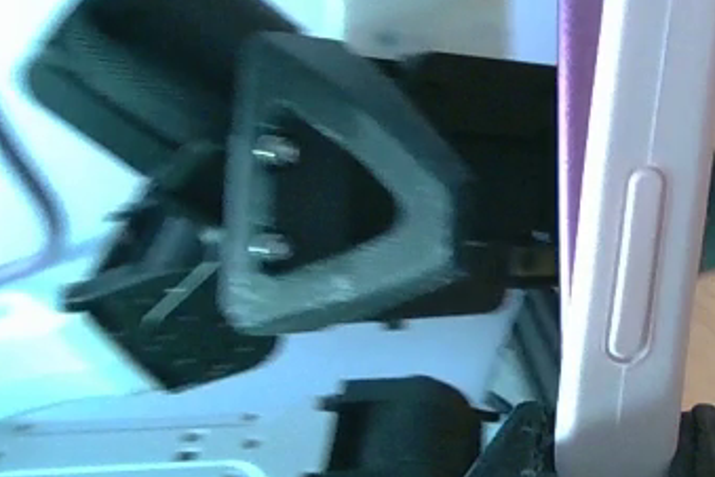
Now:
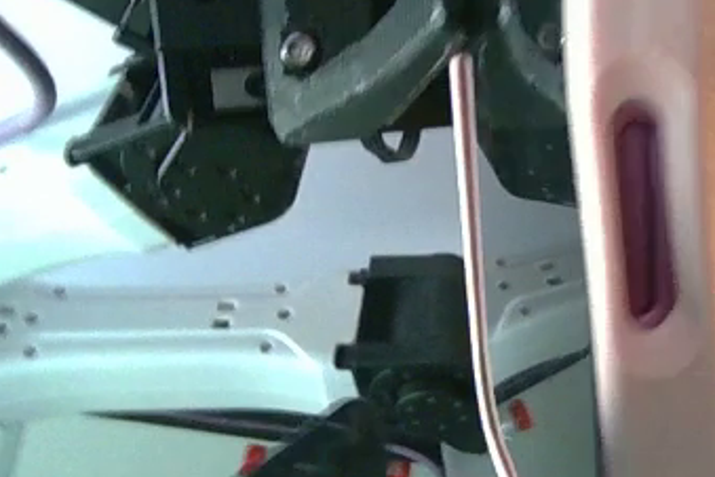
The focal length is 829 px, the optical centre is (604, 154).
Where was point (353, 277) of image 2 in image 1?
[324, 403]
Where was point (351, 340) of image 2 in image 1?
[319, 469]
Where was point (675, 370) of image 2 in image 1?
moved
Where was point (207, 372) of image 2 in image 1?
out of view
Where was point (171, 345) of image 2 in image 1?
out of view
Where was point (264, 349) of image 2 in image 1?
out of view
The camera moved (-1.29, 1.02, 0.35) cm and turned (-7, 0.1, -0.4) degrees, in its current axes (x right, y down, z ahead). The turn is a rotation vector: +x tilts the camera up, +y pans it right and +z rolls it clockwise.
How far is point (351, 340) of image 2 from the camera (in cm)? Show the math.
Same point in image 1: (319, 469)
Lens distortion: small
Without the rotation = (319, 469) rotated by (7, -0.1, 0.4) degrees = (326, 356)
Disparity in x = 326 - 351 = -25 px
Pixels from centre = 326 - 604 = -278 px
Depth = (focal length * move right - pixels from centre * move ahead) / disparity = (829 * (-1.29) - (-278) * 0.35) / (-25) = (-1069.41 - (-97.3)) / (-25) = -972.11 / (-25) = 38.9 cm
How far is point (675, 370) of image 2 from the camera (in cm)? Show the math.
Same point in image 1: it moved, so can't triangulate
Depth: about 6.8 cm
